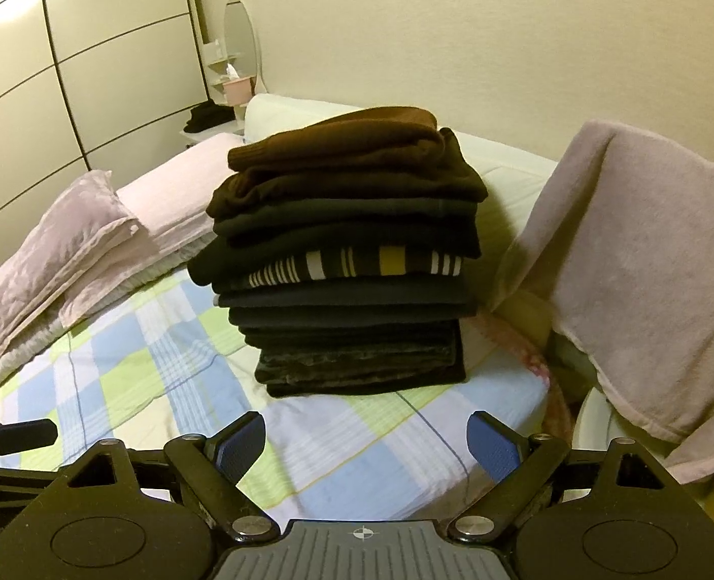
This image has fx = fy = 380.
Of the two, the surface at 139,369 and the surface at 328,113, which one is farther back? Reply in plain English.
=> Measured from the camera, the farther of the surface at 139,369 and the surface at 328,113 is the surface at 328,113.
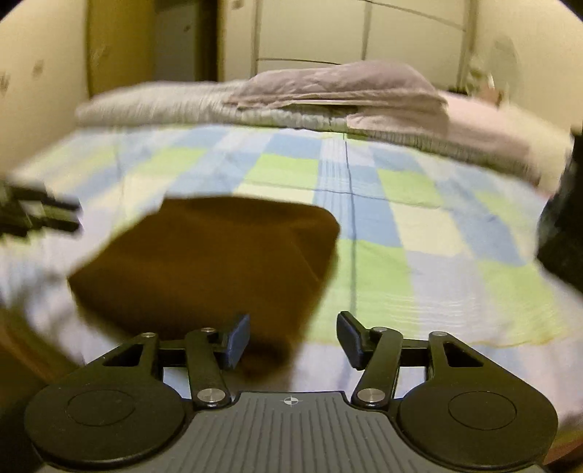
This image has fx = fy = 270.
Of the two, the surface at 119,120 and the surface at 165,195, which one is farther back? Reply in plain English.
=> Measured from the camera, the farther of the surface at 119,120 and the surface at 165,195 is the surface at 119,120.
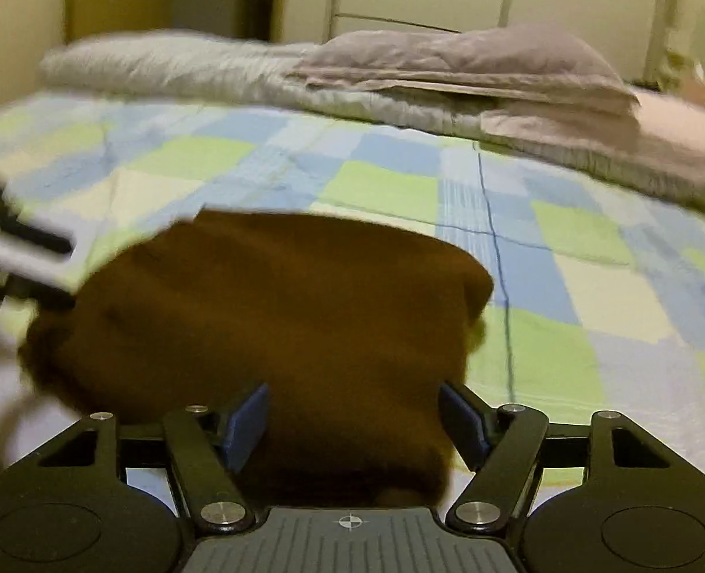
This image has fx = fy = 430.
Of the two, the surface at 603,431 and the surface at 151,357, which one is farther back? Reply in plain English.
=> Measured from the camera, the farther of the surface at 603,431 and the surface at 151,357 is the surface at 151,357.
